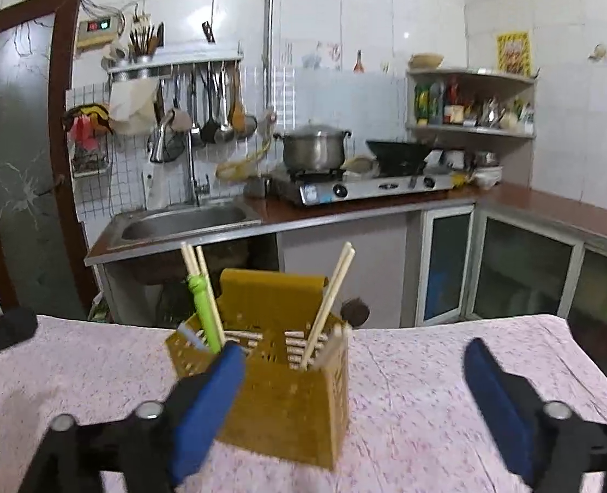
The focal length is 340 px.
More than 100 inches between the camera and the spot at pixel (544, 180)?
No
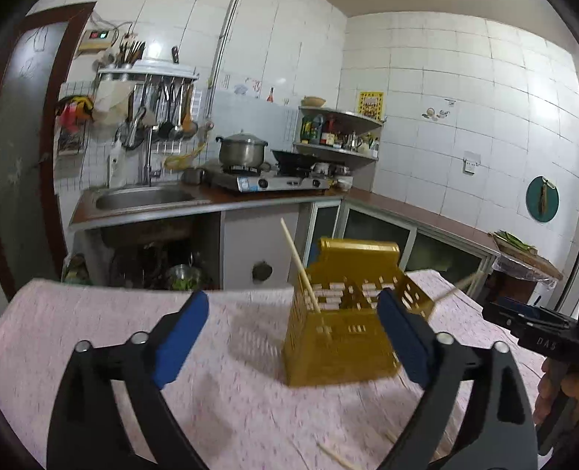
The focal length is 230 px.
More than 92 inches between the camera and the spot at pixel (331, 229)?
No
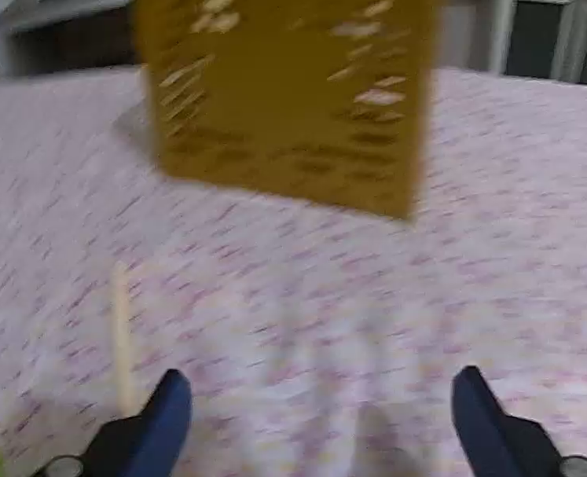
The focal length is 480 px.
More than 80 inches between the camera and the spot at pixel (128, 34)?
No
